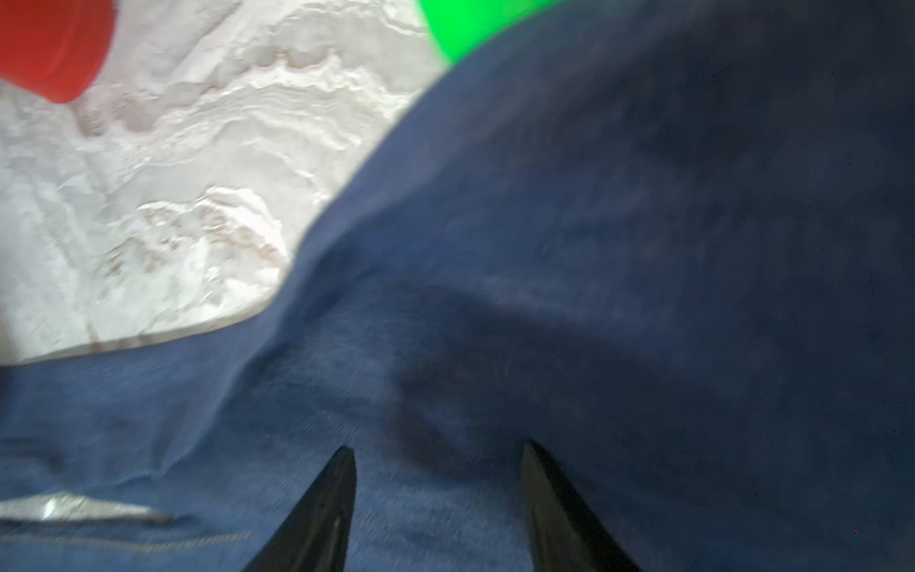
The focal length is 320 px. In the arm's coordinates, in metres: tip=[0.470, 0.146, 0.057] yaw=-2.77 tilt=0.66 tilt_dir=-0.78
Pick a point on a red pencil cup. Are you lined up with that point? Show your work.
Red pencil cup: at (55, 34)
Spot straight below the gripper: (460, 423)
Gap right in the image: about -0.251 m
Gap up in the image: about 0.208 m
Image right, in the arm's axes = (cos(yaw), sin(yaw)) = (cos(-2.77), sin(-2.77)) = (-0.932, -0.363)
Image up, in the arm's axes = (-sin(yaw), cos(yaw)) = (0.363, -0.932)
Move = gap right * image right + gap up * image up = -0.251 * (-0.932, -0.363) + 0.208 * (0.363, -0.932) = (0.309, -0.103) m
New position = tip + move = (0.470, 0.146) + (0.309, -0.103) = (0.779, 0.043) m
Distance to move = sqrt(0.309^2 + (-0.103)^2) = 0.326 m
Lined up (within 0.02 m)? 0.326 >= 0.02, so no
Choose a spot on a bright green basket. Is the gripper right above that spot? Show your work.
Bright green basket: at (465, 22)
Spot straight below the gripper: (460, 423)
Gap right in the image: about 0.005 m
Gap up in the image: about 0.168 m
Image right, in the arm's axes = (cos(yaw), sin(yaw)) = (cos(-2.77), sin(-2.77)) = (-0.932, -0.363)
Image up, in the arm's axes = (-sin(yaw), cos(yaw)) = (0.363, -0.932)
Move = gap right * image right + gap up * image up = 0.005 * (-0.932, -0.363) + 0.168 * (0.363, -0.932) = (0.056, -0.158) m
New position = tip + move = (0.470, 0.146) + (0.056, -0.158) = (0.526, -0.012) m
Distance to move = sqrt(0.056^2 + (-0.158)^2) = 0.168 m
Lined up (within 0.02 m)? 0.168 >= 0.02, so no
